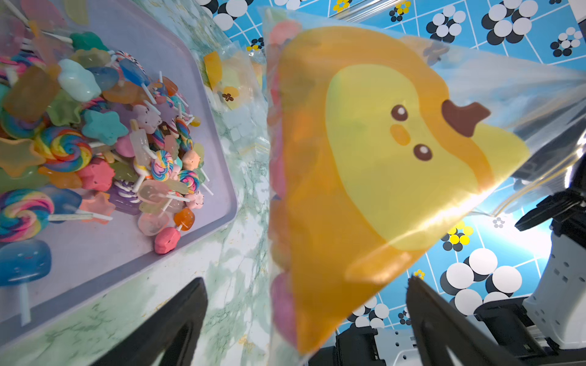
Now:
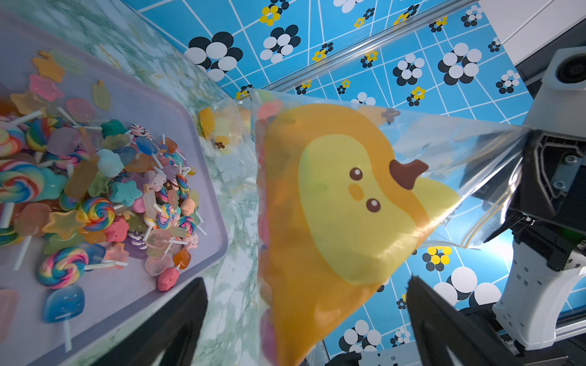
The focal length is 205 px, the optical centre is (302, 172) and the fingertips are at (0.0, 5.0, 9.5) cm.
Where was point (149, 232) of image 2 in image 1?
[141, 183]
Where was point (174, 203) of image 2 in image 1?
[173, 152]
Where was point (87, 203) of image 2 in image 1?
[49, 133]
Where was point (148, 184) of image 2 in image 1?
[136, 121]
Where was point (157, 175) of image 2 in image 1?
[150, 112]
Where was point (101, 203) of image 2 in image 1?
[70, 136]
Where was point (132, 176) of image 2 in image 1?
[114, 107]
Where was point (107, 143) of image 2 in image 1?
[76, 56]
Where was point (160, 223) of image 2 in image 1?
[154, 173]
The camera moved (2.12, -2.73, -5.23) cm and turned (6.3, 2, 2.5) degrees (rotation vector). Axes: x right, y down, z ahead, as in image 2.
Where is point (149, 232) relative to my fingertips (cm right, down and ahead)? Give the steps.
Same point in image 1: (141, 183)
Lens distortion: small
With the camera's turn undone = (141, 183) rotated by (-6.3, -2, -2.5) degrees = (128, 214)
Parallax in x = 128 - 149 = -21 px
Pixels from centre = 128 - 302 = -174 px
Depth = (focal length * move right - pixels from centre * move ahead) / parallax = (205 * 2.12 - (-174) * (-5.23)) / (-21) = (434.6 - 910.02) / (-21) = -475.42 / (-21) = 22.6 cm
Right of the camera ≈ -16.9 cm
Down from the camera ≈ 6.3 cm
Offset = (right, down, depth) - fingertips = (-16.9, 6.3, 22.6) - (0.0, 5.0, 9.5) = (-16.9, 1.3, 13.1) cm
Between the fingers? no
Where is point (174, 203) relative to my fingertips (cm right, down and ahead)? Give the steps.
Same point in image 1: (173, 152)
Lens distortion: small, but non-square pixels can throw off triangulation
Estimated depth ≈ 25.9 cm
Right of the camera ≈ -16.2 cm
Down from the camera ≈ 3.7 cm
Offset = (right, down, depth) - fingertips = (-16.2, 3.7, 25.9) - (0.0, 5.0, 9.5) = (-16.2, -1.3, 16.4) cm
Between the fingers? no
